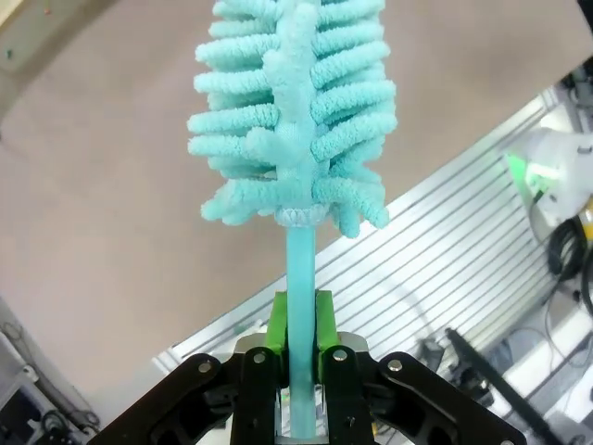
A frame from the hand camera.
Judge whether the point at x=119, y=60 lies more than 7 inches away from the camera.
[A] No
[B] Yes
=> [B]
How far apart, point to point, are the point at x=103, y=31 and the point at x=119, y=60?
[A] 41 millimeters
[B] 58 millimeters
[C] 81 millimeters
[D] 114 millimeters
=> [B]
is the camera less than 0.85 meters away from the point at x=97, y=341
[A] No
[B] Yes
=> [B]
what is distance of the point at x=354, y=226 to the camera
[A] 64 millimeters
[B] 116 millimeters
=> [B]
